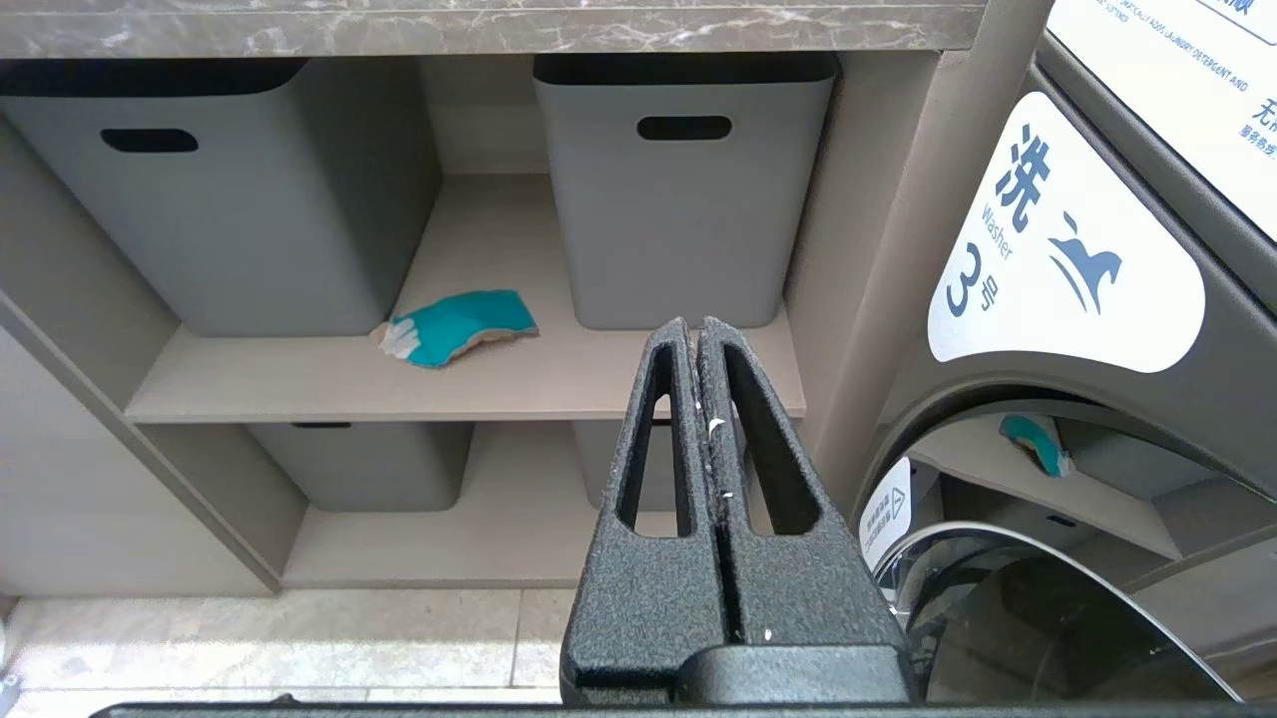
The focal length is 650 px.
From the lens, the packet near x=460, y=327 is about 73.1 cm away.
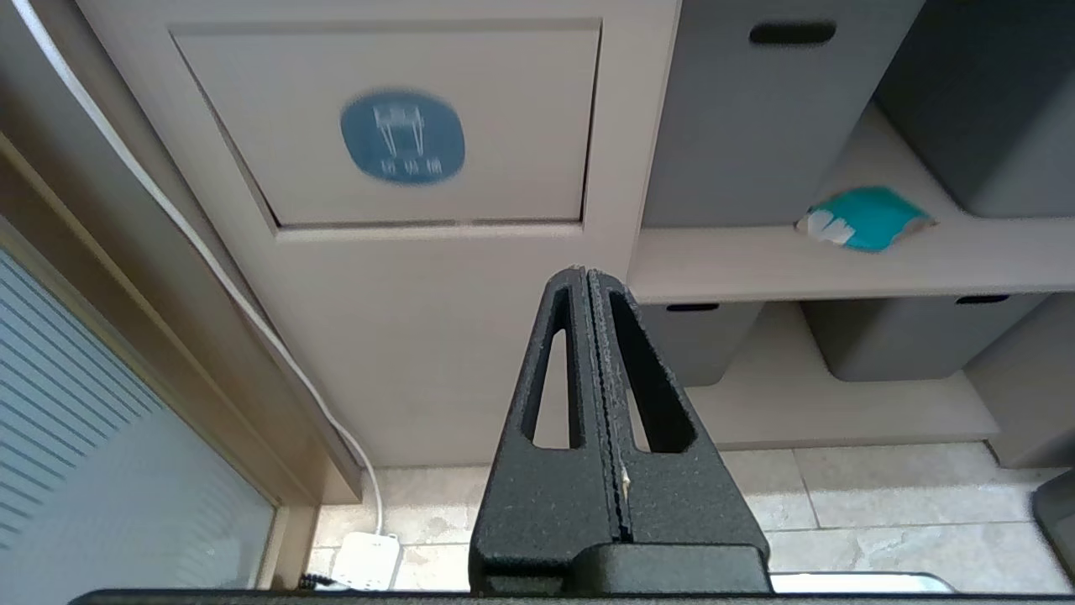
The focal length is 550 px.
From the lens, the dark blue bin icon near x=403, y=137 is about 46.0 cm away.
